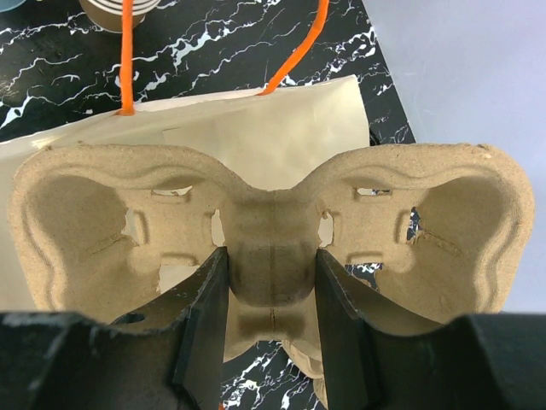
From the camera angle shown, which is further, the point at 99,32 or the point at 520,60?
the point at 520,60

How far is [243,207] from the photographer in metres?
0.127

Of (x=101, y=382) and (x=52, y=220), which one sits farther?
(x=52, y=220)

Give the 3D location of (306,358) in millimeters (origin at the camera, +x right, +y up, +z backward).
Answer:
(43, -213, -475)

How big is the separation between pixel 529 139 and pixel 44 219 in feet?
1.878

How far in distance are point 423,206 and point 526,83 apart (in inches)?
15.63

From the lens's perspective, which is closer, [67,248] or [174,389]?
[174,389]

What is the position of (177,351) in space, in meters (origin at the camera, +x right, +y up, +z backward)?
(-0.018, -0.026, -0.061)

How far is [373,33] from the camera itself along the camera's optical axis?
0.552m

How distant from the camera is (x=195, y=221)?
0.560 ft

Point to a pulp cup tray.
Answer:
(84,213)

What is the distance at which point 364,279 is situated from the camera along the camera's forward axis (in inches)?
21.95

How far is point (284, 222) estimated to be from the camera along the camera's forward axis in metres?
0.129

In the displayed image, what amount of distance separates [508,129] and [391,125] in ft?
0.583

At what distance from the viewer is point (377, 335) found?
0.055 meters

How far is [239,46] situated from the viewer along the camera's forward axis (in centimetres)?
44.8

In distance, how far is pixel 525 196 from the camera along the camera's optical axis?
128 millimetres

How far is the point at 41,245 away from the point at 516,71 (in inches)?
21.22
